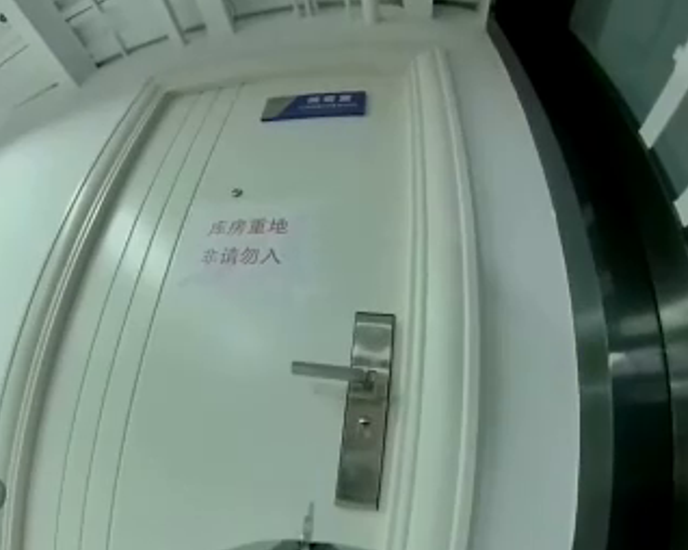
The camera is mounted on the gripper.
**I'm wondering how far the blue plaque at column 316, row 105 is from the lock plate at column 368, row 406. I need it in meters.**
0.840 meters

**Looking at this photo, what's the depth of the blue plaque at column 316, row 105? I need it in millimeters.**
945 millimeters

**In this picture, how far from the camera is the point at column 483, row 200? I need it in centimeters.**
66.9 centimeters

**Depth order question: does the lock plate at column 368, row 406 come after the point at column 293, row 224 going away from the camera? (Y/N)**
N

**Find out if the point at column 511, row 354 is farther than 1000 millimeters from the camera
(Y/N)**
N

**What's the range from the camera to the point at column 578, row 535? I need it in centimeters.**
32.7 centimeters

